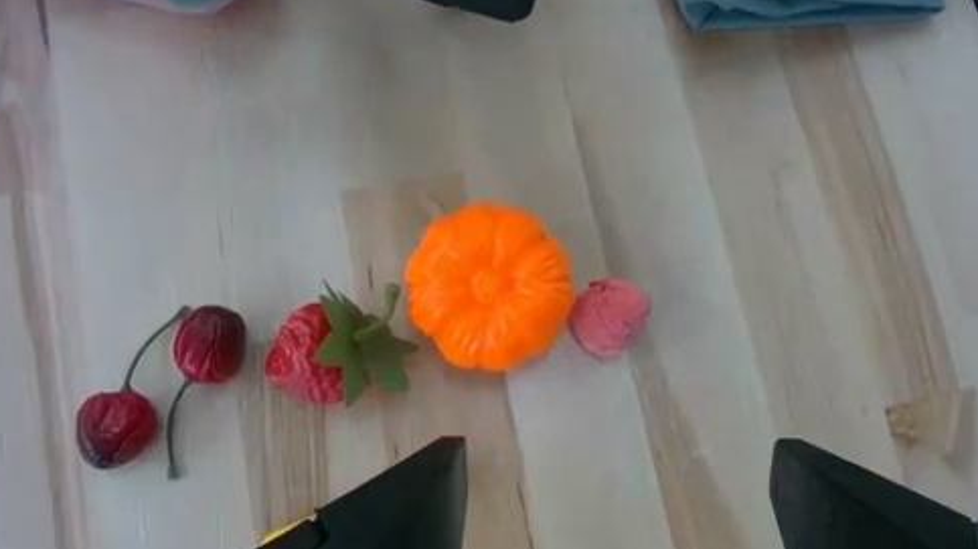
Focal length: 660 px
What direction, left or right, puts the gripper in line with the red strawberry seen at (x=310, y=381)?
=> left
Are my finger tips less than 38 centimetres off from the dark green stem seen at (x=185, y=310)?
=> yes
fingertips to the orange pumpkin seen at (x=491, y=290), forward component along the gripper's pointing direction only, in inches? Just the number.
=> 3.6
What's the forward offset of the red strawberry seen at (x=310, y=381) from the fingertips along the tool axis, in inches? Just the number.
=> 3.3
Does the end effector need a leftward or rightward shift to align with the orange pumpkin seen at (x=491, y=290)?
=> left
